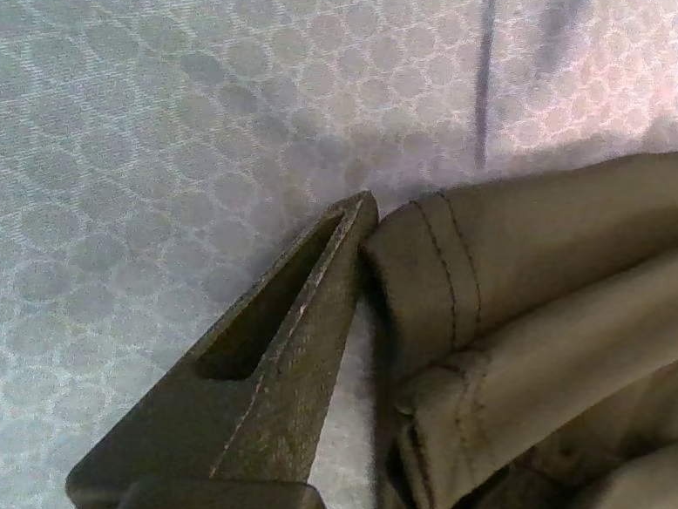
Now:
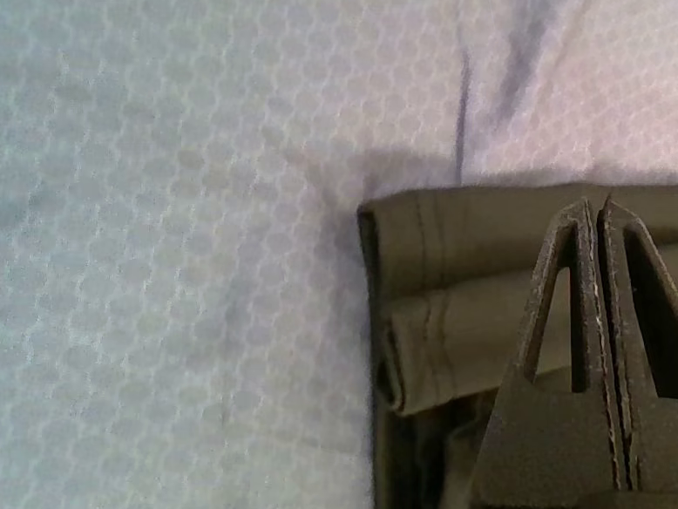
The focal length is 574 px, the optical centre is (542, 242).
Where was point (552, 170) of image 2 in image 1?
[603, 138]
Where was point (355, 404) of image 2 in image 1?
[352, 475]
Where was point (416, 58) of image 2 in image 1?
out of view
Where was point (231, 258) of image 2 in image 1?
[150, 317]
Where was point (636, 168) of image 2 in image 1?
out of view
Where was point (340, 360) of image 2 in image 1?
[329, 427]
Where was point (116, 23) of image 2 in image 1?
out of view
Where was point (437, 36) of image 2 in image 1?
out of view
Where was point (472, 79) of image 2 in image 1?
[499, 11]
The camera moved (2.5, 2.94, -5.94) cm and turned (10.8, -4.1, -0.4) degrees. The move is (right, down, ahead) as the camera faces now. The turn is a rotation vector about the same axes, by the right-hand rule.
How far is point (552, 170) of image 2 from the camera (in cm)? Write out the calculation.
In image 1: (603, 138)
Lens distortion: small
With the camera's turn undone = (603, 138) rotated by (-10.8, 4.1, 0.4) degrees = (644, 247)
Parallax in x = 644 - 552 = 92 px
Pixels from centre = 644 - 542 = 102 px
Depth = (focal length * move right - pixels from centre * move ahead) / parallax = (574 * 2.5 - 102 * (-5.94)) / 92 = (1435 - (-605.88)) / 92 = 2040.88 / 92 = 22.2 cm
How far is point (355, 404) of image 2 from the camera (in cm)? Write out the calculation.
In image 1: (352, 475)
Lens distortion: small
With the camera's turn undone = (352, 475) rotated by (-10.8, 4.1, 0.4) degrees = (378, 605)
Parallax in y = 605 - 404 = 201 px
Pixels from centre = 605 - 242 = 363 px
Depth = (focal length * move down - pixels from centre * move ahead) / parallax = (574 * 2.94 - 363 * (-5.94)) / 201 = (1687.56 - (-2156.22)) / 201 = 3843.78 / 201 = 19.1 cm
